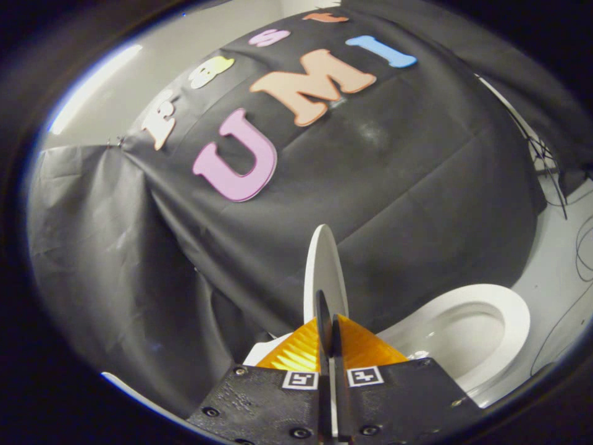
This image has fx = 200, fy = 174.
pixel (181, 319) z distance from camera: 42 cm.
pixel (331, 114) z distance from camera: 50 cm.
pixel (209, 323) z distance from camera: 46 cm.
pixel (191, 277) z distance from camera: 57 cm.
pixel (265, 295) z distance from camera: 61 cm.
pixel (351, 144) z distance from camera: 50 cm.
